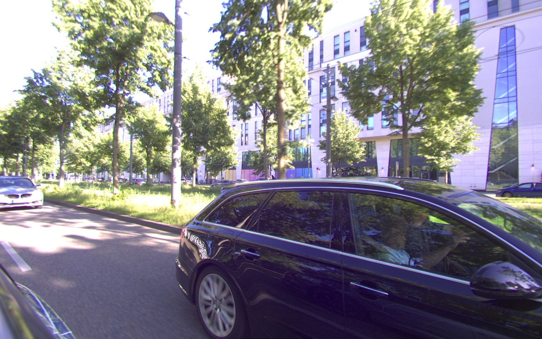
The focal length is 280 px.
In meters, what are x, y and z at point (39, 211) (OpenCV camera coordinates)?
(-10.04, 1.84, 12.44)

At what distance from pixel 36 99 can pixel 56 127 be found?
2.37 metres

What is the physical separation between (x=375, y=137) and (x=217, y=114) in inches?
908

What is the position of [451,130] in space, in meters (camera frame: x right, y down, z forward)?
(15.44, -3.05, 23.59)

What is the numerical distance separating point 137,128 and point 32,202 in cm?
2271

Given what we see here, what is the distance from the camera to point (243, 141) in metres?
59.9

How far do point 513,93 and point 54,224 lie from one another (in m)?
45.3

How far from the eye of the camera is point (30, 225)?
8.67 metres

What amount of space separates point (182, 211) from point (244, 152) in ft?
165

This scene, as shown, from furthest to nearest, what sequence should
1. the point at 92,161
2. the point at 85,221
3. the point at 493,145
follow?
the point at 92,161, the point at 493,145, the point at 85,221

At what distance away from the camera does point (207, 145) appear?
28.1 m

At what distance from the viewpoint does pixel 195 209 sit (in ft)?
31.6

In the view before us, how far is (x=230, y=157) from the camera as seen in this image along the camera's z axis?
145 ft

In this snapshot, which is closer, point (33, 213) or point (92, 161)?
point (33, 213)

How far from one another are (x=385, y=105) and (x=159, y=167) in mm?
49275

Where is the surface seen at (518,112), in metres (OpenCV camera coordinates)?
(27.76, -5.96, 31.09)

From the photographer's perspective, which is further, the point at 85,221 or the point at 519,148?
the point at 519,148

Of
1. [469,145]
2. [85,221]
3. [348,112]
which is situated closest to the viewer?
[85,221]

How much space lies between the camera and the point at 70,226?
27.1ft

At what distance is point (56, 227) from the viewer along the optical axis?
8164mm

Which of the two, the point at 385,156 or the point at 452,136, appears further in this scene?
the point at 385,156

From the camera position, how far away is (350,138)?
29892 mm

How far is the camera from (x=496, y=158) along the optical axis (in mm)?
32254
